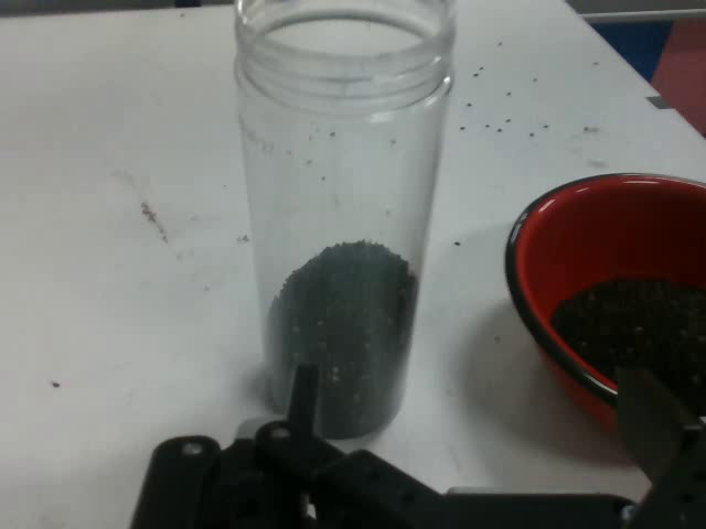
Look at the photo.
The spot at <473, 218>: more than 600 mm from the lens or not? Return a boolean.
False
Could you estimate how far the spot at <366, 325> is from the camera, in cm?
23.1 cm
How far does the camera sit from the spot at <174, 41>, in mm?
540 mm
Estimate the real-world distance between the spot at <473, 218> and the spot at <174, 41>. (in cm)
30.0 cm
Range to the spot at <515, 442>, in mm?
287 mm
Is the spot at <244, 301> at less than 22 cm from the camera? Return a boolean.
False
